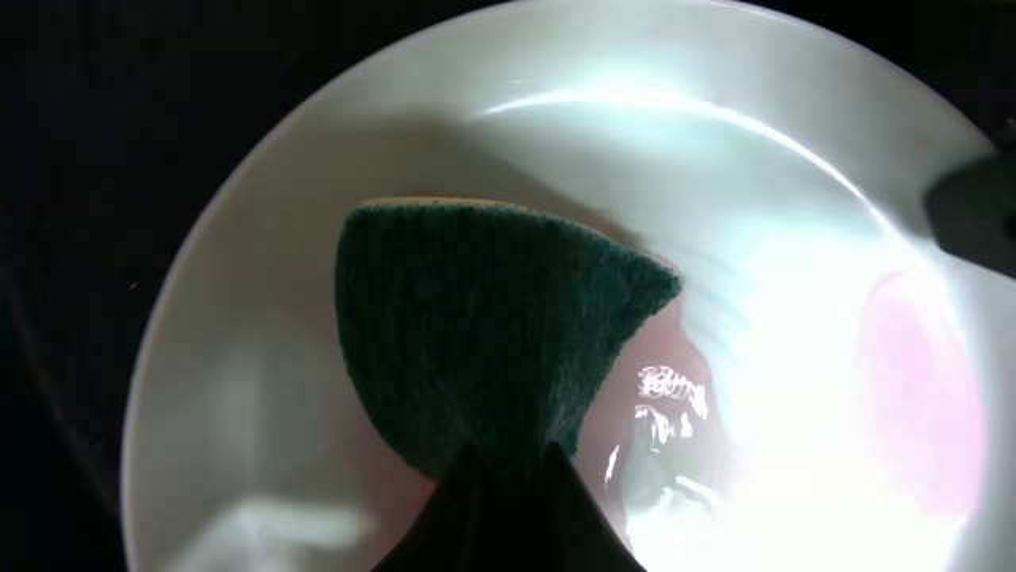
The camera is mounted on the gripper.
How wide is the green sponge at (496, 302) where the fingers would close on it (centimeters)? Leave out the unit.
Answer:
5.2
How far does the camera sit from the green sponge at (496, 302) (centimeters)? Leave out the unit.
Answer:
8.2
